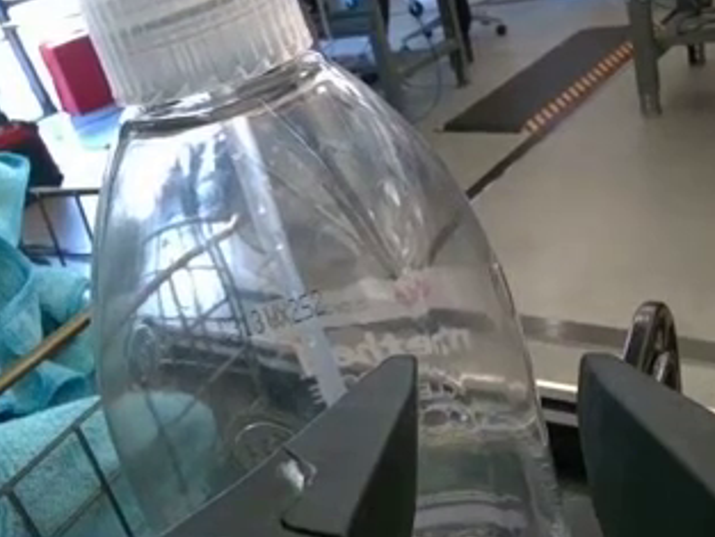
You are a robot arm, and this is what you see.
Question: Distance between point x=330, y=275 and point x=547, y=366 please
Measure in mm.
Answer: 1668 mm.

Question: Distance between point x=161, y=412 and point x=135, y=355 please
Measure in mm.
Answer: 11 mm.

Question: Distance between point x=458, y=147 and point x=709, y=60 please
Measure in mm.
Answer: 1214 mm.

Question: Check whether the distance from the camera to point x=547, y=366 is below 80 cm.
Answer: No.

